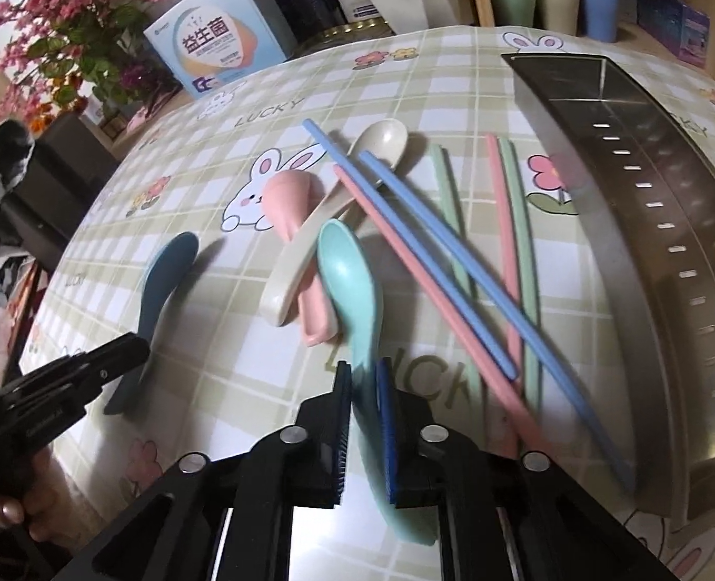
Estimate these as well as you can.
Between the spot at (498, 221) and the spot at (411, 493), the one that comes first in depth is the spot at (411, 493).
The scene depth at the spot at (385, 248) is 171mm.
Of the spot at (506, 318) and the spot at (425, 62), the camera is closer to the spot at (506, 318).
The difference in camera distance, the spot at (422, 69) minus the spot at (296, 250), is 101mm.
